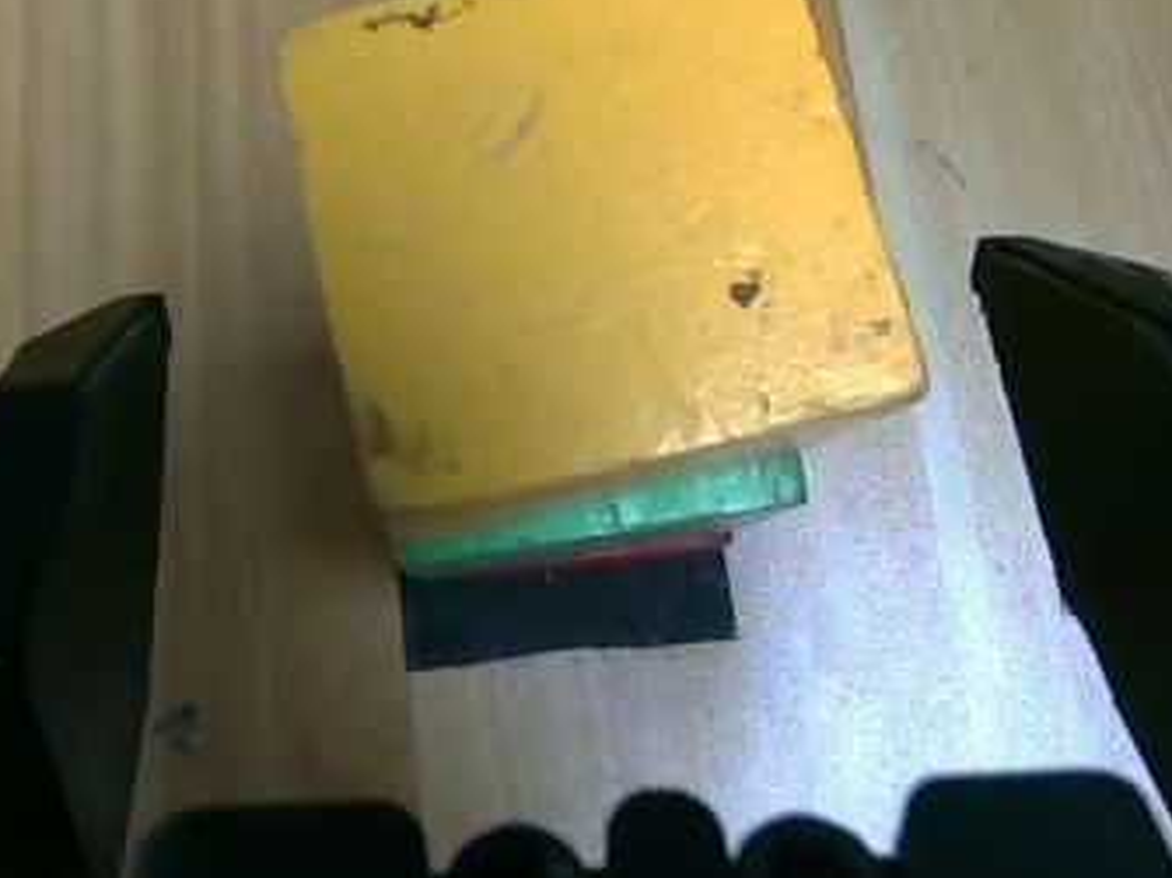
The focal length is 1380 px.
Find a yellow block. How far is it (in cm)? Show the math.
Position in the image: (603, 253)
Opposite edges: (324, 279), (857, 160)
Apparent size = sqrt((857 - 324)^2 + (279 - 160)^2) = 546 px
Physical size ≈ 4.8 cm
Distance = focal length * physical size / apparent size = 1380 * 4.8 / 546 = 12.1 cm
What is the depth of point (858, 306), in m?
0.117
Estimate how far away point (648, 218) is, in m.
0.120
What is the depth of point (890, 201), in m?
0.222
